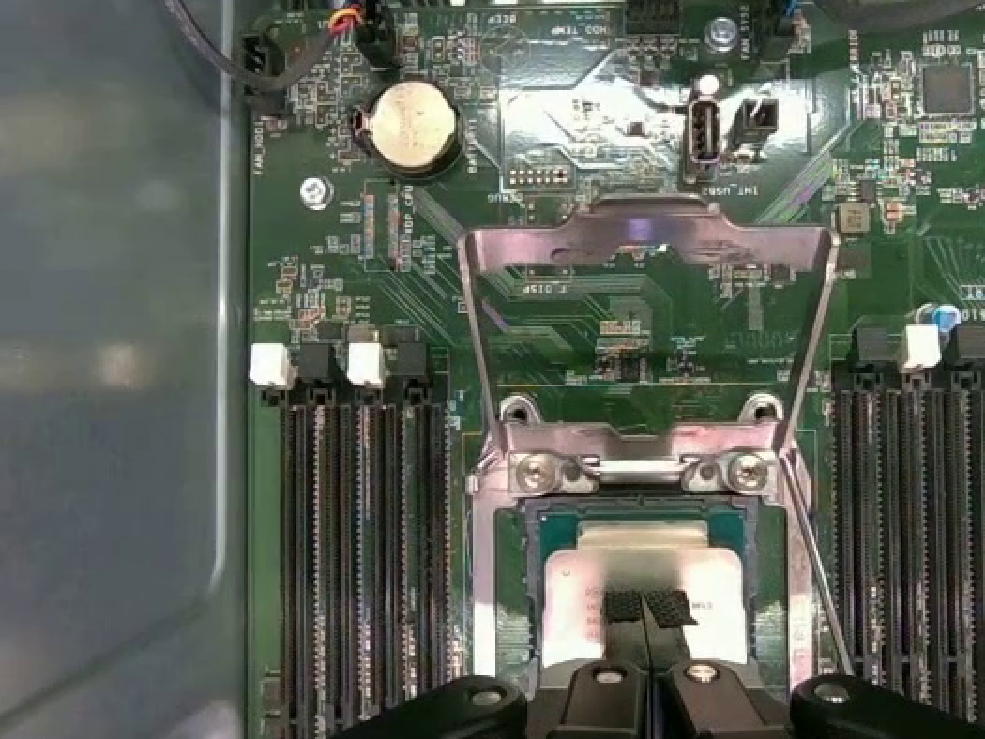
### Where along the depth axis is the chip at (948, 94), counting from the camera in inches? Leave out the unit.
6.7

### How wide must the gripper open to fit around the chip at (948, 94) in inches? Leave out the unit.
0.5

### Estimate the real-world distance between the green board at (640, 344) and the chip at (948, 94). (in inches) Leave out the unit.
3.6

